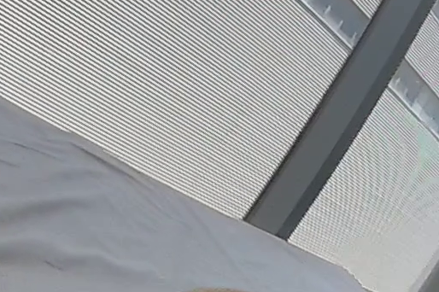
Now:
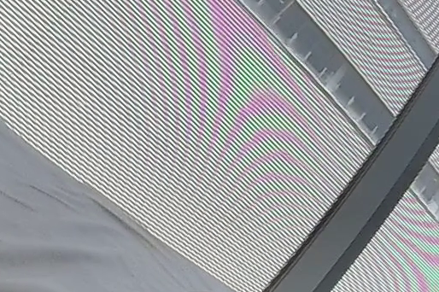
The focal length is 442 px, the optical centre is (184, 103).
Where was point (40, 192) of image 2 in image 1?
[26, 142]
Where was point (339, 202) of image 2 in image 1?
[319, 110]
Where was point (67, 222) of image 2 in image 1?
[54, 167]
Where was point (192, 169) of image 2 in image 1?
[172, 94]
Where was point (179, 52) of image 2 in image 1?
out of view
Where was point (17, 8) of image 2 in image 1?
out of view
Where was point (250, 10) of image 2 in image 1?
out of view
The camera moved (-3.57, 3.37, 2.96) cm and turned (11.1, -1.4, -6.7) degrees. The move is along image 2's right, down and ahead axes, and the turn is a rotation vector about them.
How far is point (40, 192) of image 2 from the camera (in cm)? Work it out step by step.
Match in image 1: (26, 142)
Lens distortion: too large to triangulate
Depth ≈ 68.3 cm
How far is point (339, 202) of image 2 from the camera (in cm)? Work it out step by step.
Match in image 1: (319, 110)
Lens distortion: too large to triangulate
Depth ≈ 140.6 cm
